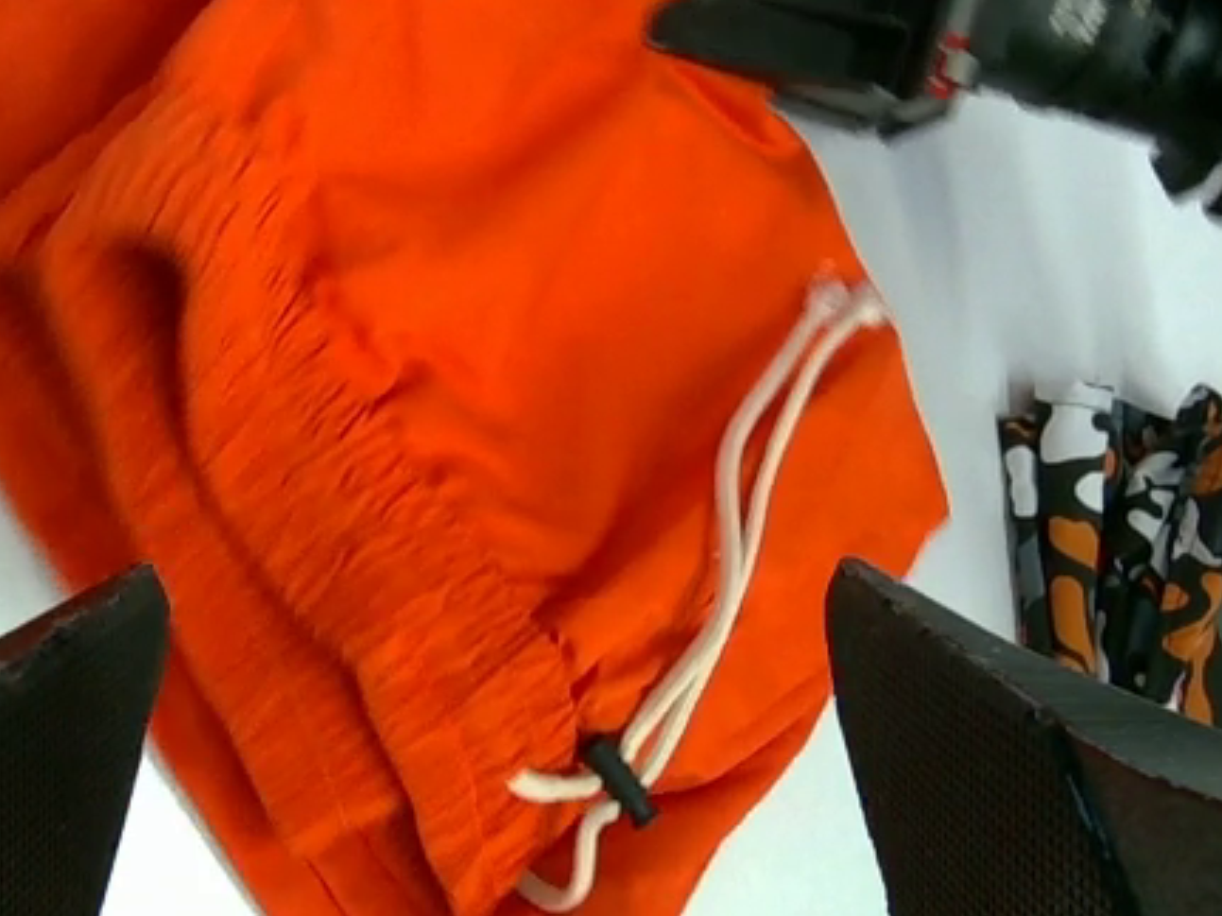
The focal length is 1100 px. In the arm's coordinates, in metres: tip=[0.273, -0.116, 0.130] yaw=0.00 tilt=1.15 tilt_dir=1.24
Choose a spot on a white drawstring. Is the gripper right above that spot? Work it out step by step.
White drawstring: at (837, 313)
Where the gripper would land: (207, 595)
Gap right in the picture ≈ 0.187 m
Gap up in the picture ≈ 0.086 m
Picture right, in the arm's axes = (cos(yaw), sin(yaw)) = (cos(0.00), sin(0.00)) = (1.000, 0.000)
Picture up, in the arm's axes = (-sin(yaw), cos(yaw)) = (0.000, 1.000)
Move = gap right * picture right + gap up * picture up = 0.187 * (1.000, 0.000) + 0.086 * (0.000, 1.000) = (0.187, 0.086) m
Target = tip + move = (0.273, -0.116) + (0.187, 0.086) = (0.460, -0.030) m
Distance to move = sqrt(0.187^2 + 0.086^2) = 0.206 m
Lined up (within 0.02 m)? 0.206 >= 0.02, so no
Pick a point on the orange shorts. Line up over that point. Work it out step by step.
Orange shorts: at (338, 285)
Where the gripper would land: (207, 595)
Gap right in the picture ≈ 0.024 m
Gap up in the picture ≈ 0.069 m
Picture right, in the arm's axes = (cos(yaw), sin(yaw)) = (cos(0.00), sin(0.00)) = (1.000, 0.000)
Picture up, in the arm's axes = (-sin(yaw), cos(yaw)) = (0.000, 1.000)
Move = gap right * picture right + gap up * picture up = 0.024 * (1.000, 0.000) + 0.069 * (0.000, 1.000) = (0.024, 0.069) m
Target = tip + move = (0.273, -0.116) + (0.024, 0.069) = (0.297, -0.047) m
Distance to move = sqrt(0.024^2 + 0.069^2) = 0.073 m
Already lined up (within 0.02 m)? 0.073 >= 0.02, so no
